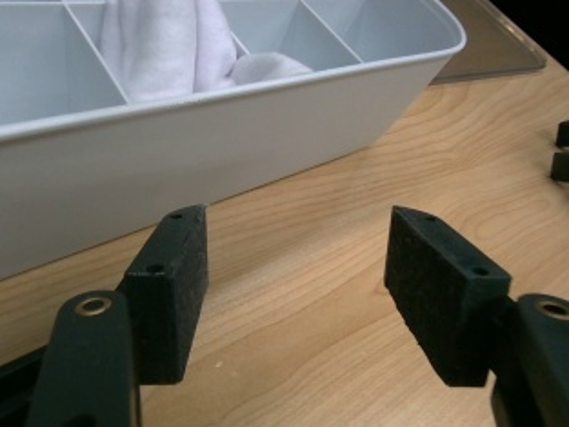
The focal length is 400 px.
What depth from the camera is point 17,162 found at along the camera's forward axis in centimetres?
12.9

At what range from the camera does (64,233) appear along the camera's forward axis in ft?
0.586

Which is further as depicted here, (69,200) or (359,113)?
(359,113)

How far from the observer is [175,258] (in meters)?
0.077

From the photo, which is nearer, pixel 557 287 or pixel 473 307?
pixel 473 307

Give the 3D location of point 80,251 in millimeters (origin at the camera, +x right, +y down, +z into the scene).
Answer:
(-107, 20, 201)

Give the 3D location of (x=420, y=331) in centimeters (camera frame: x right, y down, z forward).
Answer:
(3.0, 2.6, 9.0)

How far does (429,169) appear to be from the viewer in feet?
1.137

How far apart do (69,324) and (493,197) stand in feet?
1.211

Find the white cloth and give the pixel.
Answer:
(164,42)

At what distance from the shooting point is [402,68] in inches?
8.87

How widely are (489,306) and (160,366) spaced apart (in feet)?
0.209

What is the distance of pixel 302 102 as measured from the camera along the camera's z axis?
198 mm

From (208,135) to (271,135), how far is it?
4.4 cm

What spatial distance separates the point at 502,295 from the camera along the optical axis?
0.075 metres

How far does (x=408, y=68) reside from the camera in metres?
0.229

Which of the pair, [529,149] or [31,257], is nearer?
[31,257]
